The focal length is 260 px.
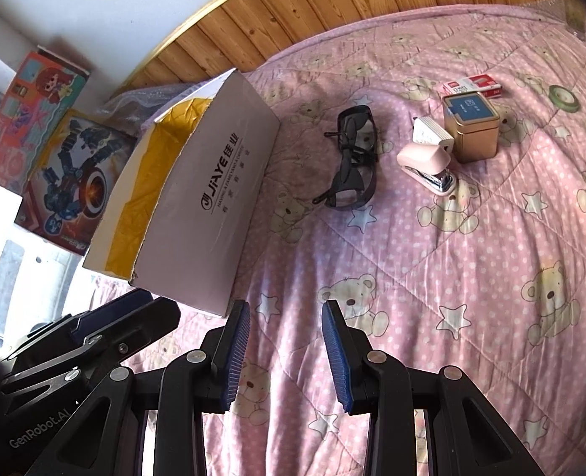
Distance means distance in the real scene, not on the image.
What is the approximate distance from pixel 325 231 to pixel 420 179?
10.9cm

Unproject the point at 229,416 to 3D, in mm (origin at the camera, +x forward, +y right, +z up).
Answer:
(198, -58, -169)

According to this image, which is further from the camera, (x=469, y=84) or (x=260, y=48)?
(x=260, y=48)

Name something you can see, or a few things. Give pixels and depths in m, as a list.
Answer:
- cardboard box [219,197]: 0.272 m

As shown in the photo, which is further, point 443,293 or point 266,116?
point 266,116

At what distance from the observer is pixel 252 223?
319 mm

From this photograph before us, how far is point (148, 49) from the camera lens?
53.3 cm

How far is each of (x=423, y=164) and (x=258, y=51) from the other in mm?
580

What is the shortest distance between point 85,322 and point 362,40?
601 millimetres

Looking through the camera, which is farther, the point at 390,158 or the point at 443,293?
the point at 390,158

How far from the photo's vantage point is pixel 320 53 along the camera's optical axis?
449mm

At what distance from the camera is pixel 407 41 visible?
0.334 meters

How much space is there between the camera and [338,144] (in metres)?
0.301

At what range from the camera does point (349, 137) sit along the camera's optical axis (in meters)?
0.267

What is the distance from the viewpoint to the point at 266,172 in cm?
34.8

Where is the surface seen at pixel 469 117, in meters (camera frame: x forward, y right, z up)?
(0.171, 0.155, 0.105)

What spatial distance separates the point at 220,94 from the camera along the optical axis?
269 mm

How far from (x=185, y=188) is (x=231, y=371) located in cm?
20.1
